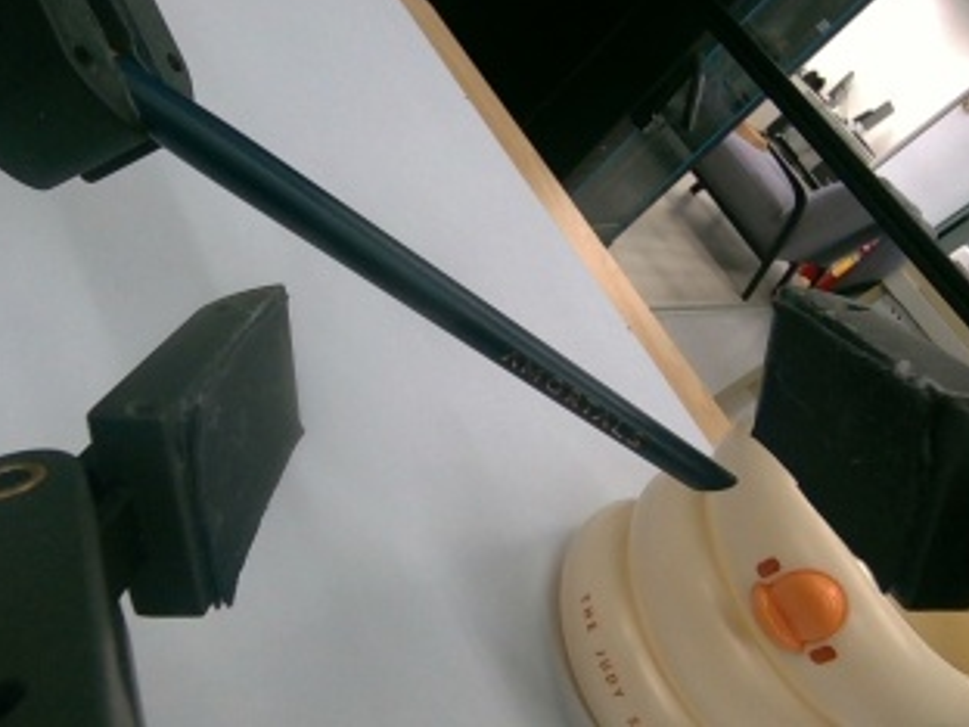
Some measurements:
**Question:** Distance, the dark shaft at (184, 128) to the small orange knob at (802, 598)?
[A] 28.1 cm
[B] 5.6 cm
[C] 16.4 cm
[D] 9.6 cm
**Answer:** C

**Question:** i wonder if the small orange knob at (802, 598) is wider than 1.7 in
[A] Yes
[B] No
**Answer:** B

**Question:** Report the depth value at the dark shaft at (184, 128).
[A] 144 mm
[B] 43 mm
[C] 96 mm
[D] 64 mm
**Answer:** C

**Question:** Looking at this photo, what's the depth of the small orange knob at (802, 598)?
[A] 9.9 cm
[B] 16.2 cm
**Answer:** B

